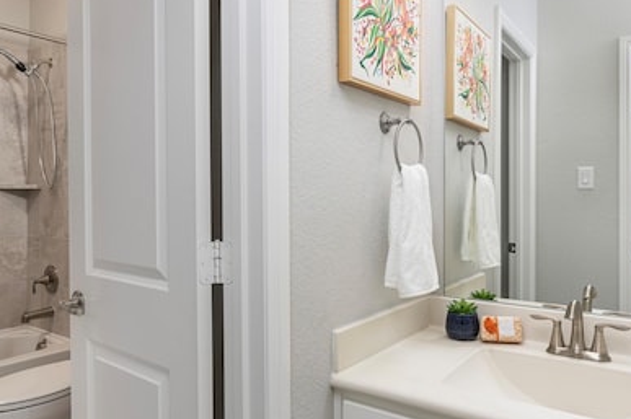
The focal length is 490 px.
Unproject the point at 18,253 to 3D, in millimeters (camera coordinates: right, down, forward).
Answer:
(-1771, 262, 3013)

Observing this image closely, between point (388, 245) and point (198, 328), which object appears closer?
point (198, 328)

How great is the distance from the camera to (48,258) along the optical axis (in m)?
2.94

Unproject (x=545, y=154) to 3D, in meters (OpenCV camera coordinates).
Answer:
(0.70, -0.17, 1.44)

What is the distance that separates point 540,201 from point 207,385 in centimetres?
108

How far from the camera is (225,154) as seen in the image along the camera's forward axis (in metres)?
1.05

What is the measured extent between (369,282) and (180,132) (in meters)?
0.62

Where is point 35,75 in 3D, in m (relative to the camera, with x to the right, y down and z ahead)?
(-1.64, -0.79, 2.94)

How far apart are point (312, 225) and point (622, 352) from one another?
0.89 metres

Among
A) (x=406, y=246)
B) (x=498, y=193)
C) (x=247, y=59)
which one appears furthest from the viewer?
(x=498, y=193)

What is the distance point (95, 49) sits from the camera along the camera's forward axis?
4.53ft

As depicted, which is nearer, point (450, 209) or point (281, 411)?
point (281, 411)

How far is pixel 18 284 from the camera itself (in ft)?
9.89

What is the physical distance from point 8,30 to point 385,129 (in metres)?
2.36

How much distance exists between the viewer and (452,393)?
102cm

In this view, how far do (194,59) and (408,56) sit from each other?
635 mm

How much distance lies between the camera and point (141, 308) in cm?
124

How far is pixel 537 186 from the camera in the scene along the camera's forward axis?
4.80 ft

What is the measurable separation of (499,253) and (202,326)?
0.93m

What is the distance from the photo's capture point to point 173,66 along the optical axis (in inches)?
44.5

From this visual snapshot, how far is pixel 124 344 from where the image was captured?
1303 mm

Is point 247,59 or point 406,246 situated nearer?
point 247,59

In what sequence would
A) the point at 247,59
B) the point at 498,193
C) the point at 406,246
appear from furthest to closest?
the point at 498,193
the point at 406,246
the point at 247,59
